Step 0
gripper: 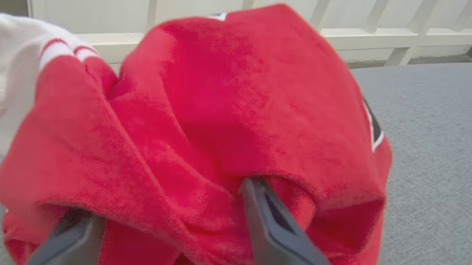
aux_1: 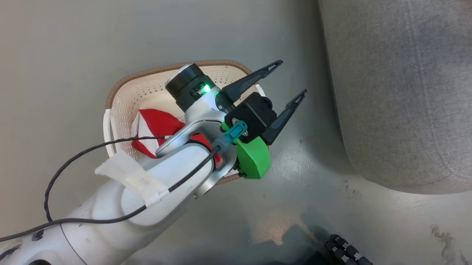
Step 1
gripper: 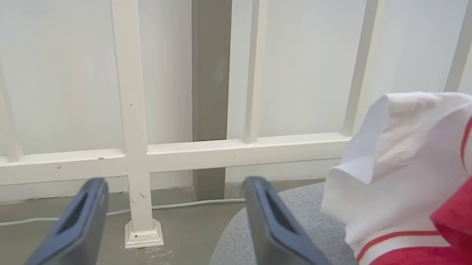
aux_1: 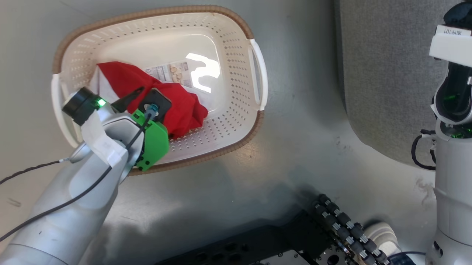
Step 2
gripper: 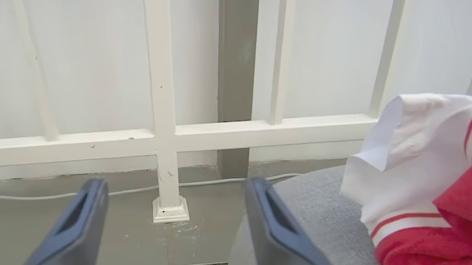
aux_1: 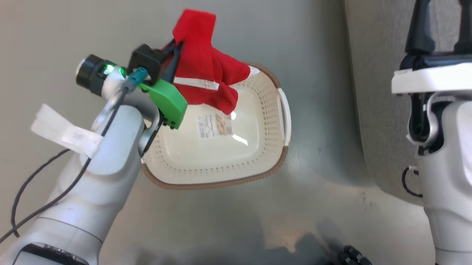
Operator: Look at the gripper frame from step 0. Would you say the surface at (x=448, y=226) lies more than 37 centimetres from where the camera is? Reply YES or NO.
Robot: NO.
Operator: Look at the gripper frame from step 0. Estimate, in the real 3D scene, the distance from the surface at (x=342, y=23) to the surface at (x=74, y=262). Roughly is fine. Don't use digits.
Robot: Ninety-nine centimetres.
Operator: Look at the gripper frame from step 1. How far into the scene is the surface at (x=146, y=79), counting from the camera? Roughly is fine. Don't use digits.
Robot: Seventy-nine centimetres.
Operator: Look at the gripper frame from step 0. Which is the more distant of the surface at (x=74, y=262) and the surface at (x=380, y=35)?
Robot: The surface at (x=380, y=35).
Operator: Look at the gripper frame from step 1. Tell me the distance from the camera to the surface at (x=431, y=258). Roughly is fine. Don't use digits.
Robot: Nineteen centimetres.
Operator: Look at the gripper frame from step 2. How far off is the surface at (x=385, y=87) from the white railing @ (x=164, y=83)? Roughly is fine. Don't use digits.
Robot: Thirty-nine centimetres.
